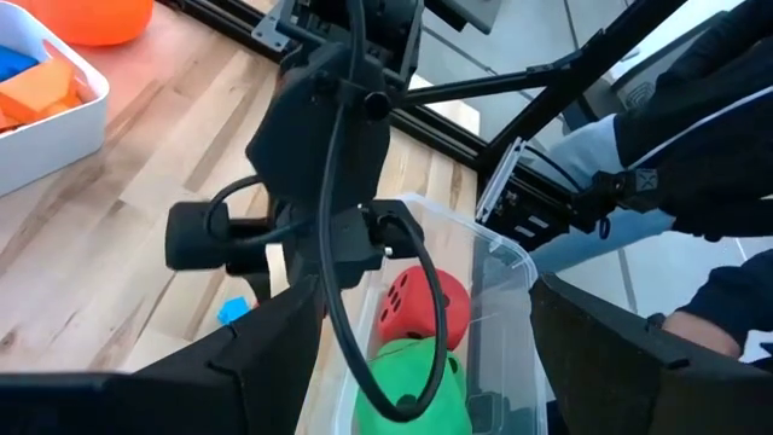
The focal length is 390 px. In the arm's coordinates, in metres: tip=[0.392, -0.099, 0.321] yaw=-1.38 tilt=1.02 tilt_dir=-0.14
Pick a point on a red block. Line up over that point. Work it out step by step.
Red block: at (406, 319)
Where the gripper would land: (231, 422)
Gap right in the image ~ 0.152 m
Gap up in the image ~ 0.104 m
Image right, in the arm's axes = (cos(yaw), sin(yaw)) = (cos(-1.38), sin(-1.38)) = (0.190, -0.982)
Image up, in the arm's axes = (-sin(yaw), cos(yaw)) = (0.982, 0.190)
Move = gap right * image right + gap up * image up = 0.152 * (0.190, -0.982) + 0.104 * (0.982, 0.190) = (0.131, -0.130) m
Goal = tip + move = (0.392, -0.099) + (0.131, -0.130) = (0.523, -0.229) m
Length of the move = sqrt(0.131**2 + (-0.130)**2) = 0.185 m
Already lined up (within 0.02 m)? 0.185 >= 0.02, so no
